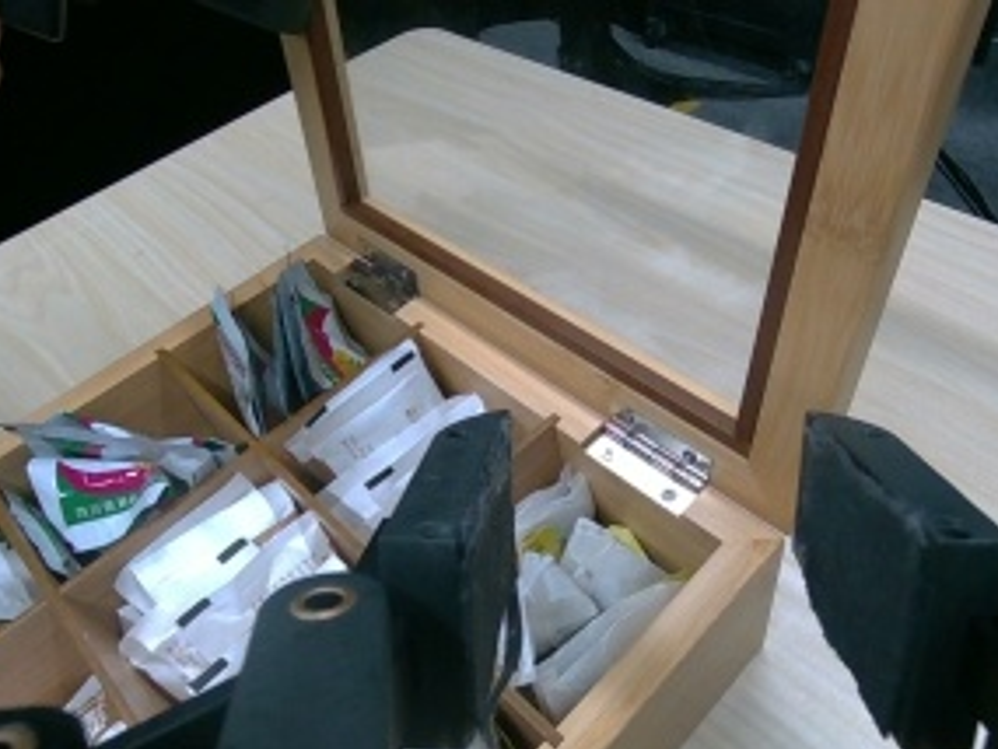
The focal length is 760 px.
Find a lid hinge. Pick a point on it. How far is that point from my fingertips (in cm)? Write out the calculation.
Where the fingertips would meet: at (650, 463), depth ≈ 11.2 cm
Lid hinge: at (656, 463), depth ≈ 23.0 cm
Ahead = object depth − fingertip depth = 23.0 − 11.2 = 11.8 cm
Right of the fingertips ≈ 1.1 cm
Down from the fingertips ≈ 0.7 cm
Total distance = √(ahead² + right² + down²) = √(11.8² + 1.1² + 0.7²) = 11.9 cm
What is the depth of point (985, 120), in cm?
154.1
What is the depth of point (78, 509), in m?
0.253
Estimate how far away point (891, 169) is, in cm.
15.4
